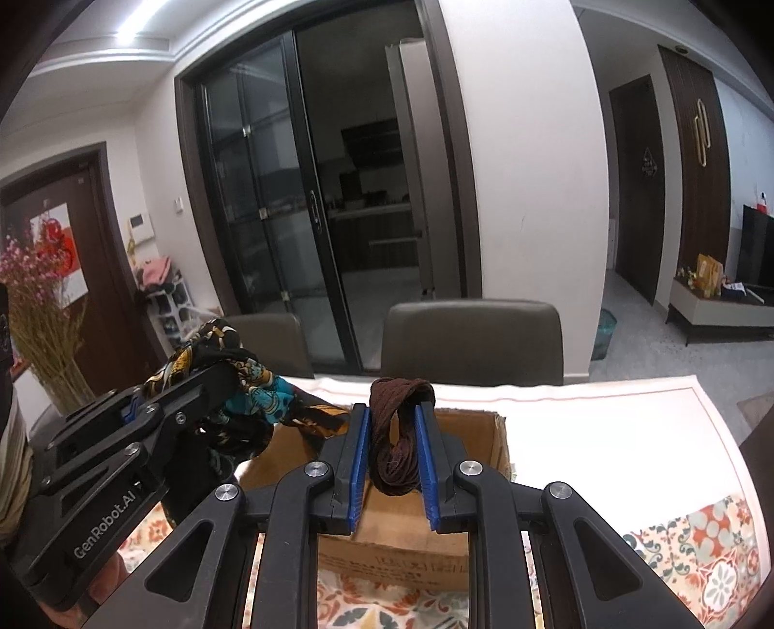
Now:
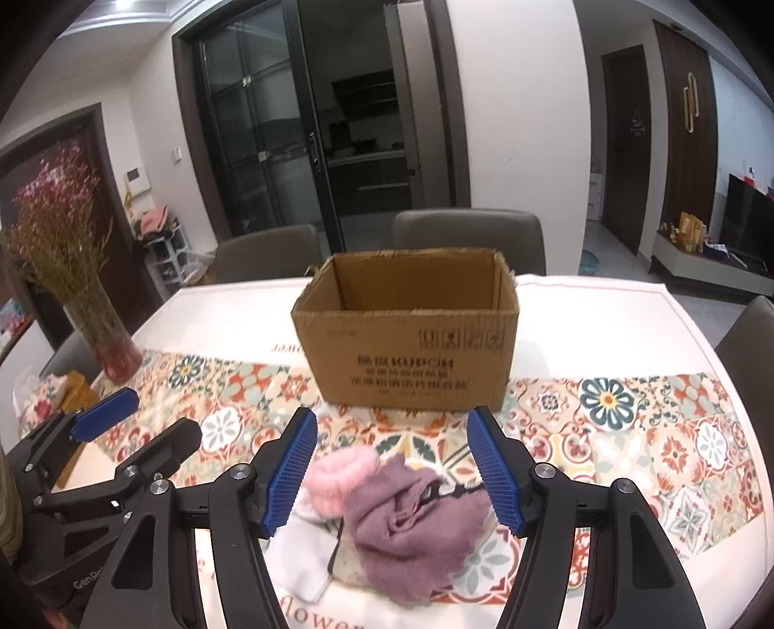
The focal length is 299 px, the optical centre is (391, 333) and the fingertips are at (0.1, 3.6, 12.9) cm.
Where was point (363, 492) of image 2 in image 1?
out of view
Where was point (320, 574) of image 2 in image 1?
out of view
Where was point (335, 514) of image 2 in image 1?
out of view
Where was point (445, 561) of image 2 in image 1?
out of view
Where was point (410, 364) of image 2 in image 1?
[371, 567]
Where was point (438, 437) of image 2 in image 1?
[407, 616]
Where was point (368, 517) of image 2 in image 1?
out of view
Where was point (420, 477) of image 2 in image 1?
out of view
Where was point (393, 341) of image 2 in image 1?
[348, 554]
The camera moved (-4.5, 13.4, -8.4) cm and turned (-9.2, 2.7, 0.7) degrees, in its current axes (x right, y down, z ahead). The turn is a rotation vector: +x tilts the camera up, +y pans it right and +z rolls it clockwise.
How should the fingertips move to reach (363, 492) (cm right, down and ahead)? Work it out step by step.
Match in image 1: out of view, so can't triangulate
Depth: about 22.6 cm
Right of the camera: about -2.4 cm
Down from the camera: about 13.5 cm
From the fingertips = (right, down, depth) - fingertips = (-2.4, 13.5, 22.6) - (0.1, 3.6, 12.9) = (-2.5, 9.9, 9.7) cm
Would closing now pinch that exact spot? no
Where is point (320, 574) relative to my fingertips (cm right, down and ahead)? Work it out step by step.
Match in image 1: out of view, so can't triangulate
Depth: about 21.7 cm
Right of the camera: about -7.0 cm
Down from the camera: about 23.7 cm
From the fingertips = (right, down, depth) - fingertips = (-7.0, 23.7, 21.7) - (0.1, 3.6, 12.9) = (-7.1, 20.1, 8.8) cm
Would closing now pinch that exact spot? no
